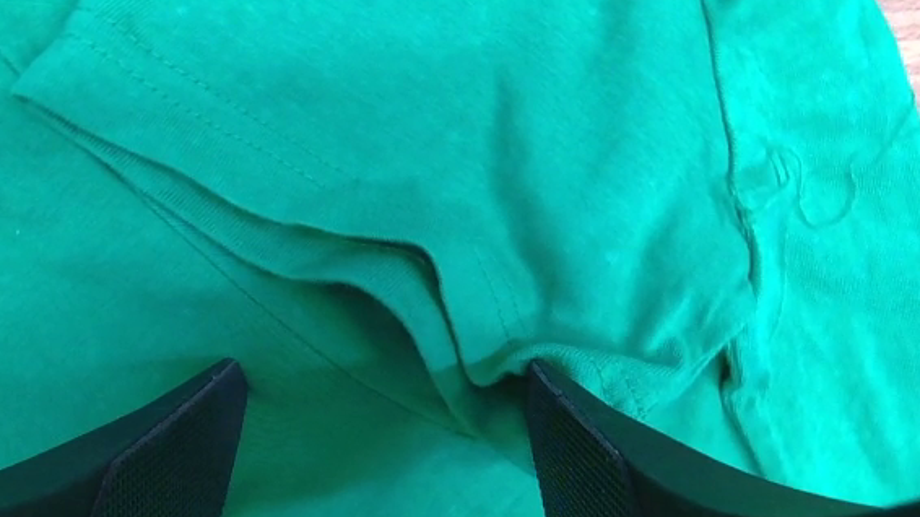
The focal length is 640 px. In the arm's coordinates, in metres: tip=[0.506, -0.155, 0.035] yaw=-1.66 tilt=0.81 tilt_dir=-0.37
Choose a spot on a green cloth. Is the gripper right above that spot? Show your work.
Green cloth: pixel (387, 150)
Where the gripper would land: (375, 367)
Offset right in the image ≈ 0.003 m
Offset up in the image ≈ 0.052 m
Image right, in the arm's axes = (cos(yaw), sin(yaw)) = (cos(-1.66), sin(-1.66)) = (-0.089, -0.996)
Image up, in the arm's axes = (-sin(yaw), cos(yaw)) = (0.996, -0.089)
Move = offset right × image right + offset up × image up = 0.003 × (-0.089, -0.996) + 0.052 × (0.996, -0.089) = (0.052, -0.008) m
Goal = tip + move = (0.506, -0.155) + (0.052, -0.008) = (0.558, -0.163) m
Length of the move = √(0.052² + (-0.008)²) = 0.053 m
Lined up (within 0.02 m)? 0.053 ≥ 0.02, so no
